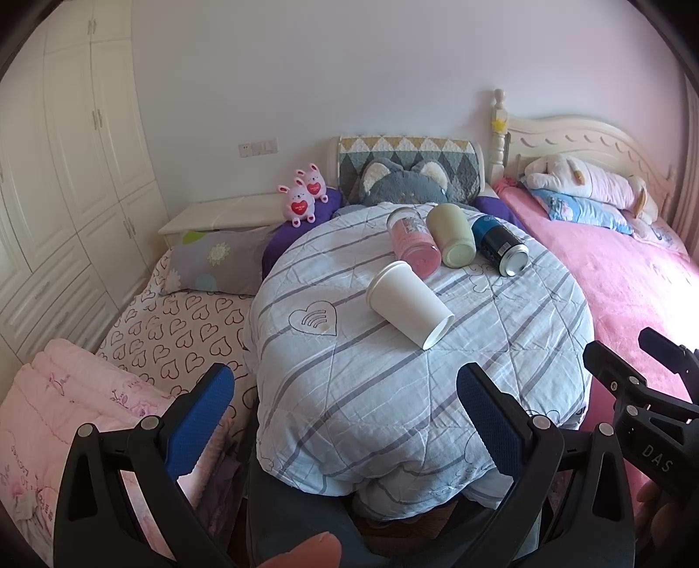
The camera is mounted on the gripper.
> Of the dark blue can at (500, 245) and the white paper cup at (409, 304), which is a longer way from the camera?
The dark blue can
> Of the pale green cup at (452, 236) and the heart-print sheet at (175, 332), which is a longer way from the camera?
The heart-print sheet
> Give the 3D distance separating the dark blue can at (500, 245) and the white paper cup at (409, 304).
Around 21.7 cm
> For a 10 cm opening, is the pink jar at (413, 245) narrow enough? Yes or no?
Yes
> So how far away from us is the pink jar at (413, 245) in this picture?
Around 37.5 cm
